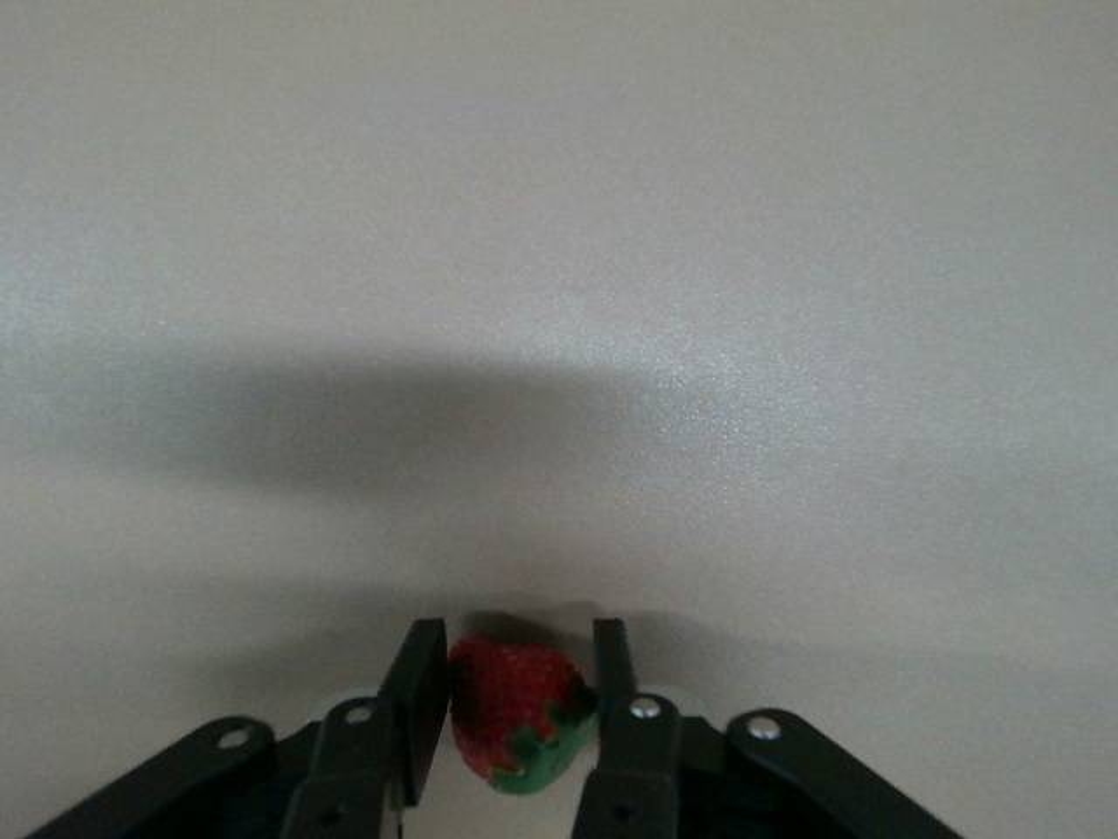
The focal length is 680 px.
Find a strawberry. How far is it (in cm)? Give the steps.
Position in the image: (521, 703)
Edge pixels: (522, 645), (522, 794)
Span in the image = 794 - 645 = 149 px
Real span ≈ 2.8 cm
Distance = focal length * real span / span in the image = 680 * 2.8 / 149 = 12.8 cm
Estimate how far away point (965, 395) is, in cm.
15.8
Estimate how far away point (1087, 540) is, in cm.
15.9
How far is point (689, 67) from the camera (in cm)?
15.6
